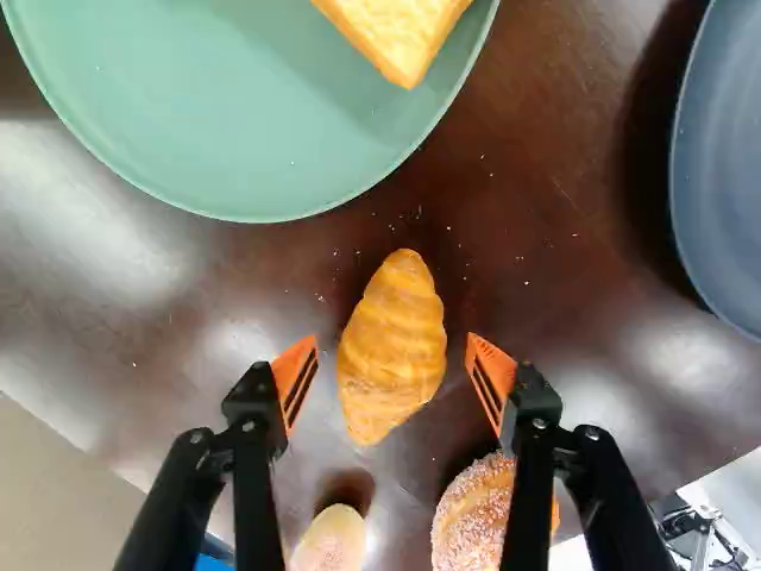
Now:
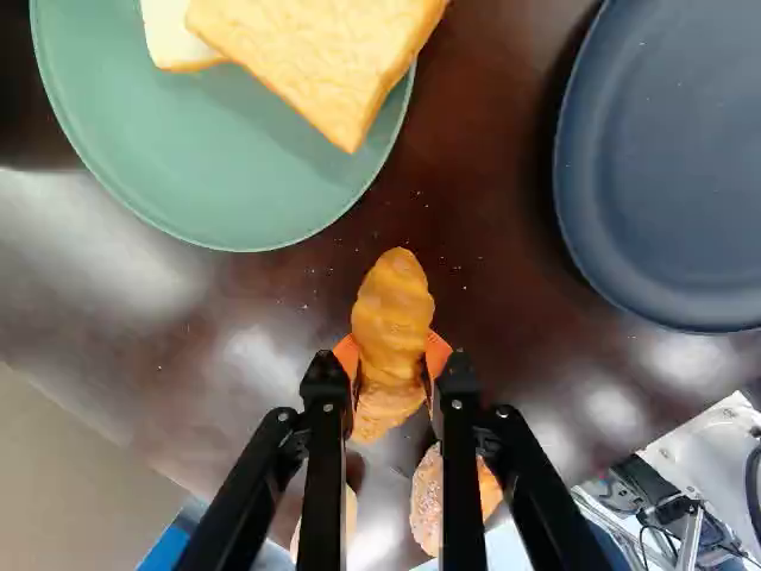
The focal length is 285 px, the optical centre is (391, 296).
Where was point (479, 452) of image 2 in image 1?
on the gripper
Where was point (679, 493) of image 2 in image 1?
[688, 508]
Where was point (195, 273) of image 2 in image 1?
[183, 247]
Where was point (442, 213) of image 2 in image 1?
[509, 185]
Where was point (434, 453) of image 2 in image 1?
[470, 481]
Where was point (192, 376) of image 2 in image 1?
[173, 376]
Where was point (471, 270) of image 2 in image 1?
[536, 261]
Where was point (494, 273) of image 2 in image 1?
[564, 266]
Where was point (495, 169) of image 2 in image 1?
[584, 131]
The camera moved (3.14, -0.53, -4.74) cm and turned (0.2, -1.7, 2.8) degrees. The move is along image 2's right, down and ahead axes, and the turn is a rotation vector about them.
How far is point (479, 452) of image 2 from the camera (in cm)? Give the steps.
Match in image 1: it moves with the camera, so can't triangulate
Depth by eye ~ 11.9 cm
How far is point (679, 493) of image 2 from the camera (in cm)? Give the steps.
Match in image 1: (688, 508)
Lens distortion: too large to triangulate
Depth by eye ~ 64.0 cm
